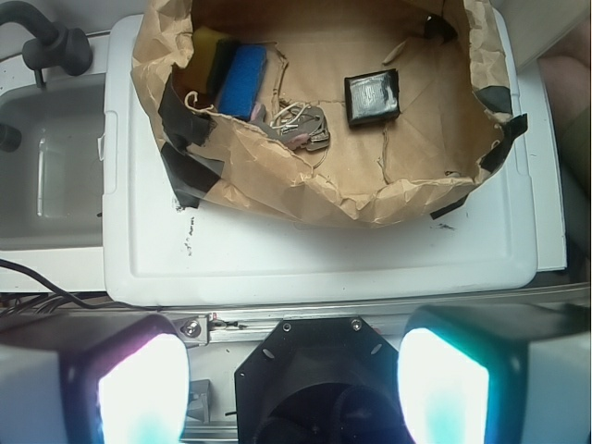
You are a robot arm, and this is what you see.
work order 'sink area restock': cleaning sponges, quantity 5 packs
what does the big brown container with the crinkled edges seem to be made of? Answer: it seems to be made of brown paper.
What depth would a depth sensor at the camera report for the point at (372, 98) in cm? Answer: 26.8 centimetres
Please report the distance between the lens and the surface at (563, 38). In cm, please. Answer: 22.8 centimetres
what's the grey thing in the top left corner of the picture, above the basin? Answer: it's a faucet.
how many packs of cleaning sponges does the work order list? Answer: the work order lists 5 packs of cleaning sponges.
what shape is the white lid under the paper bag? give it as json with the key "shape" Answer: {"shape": "rectangular"}
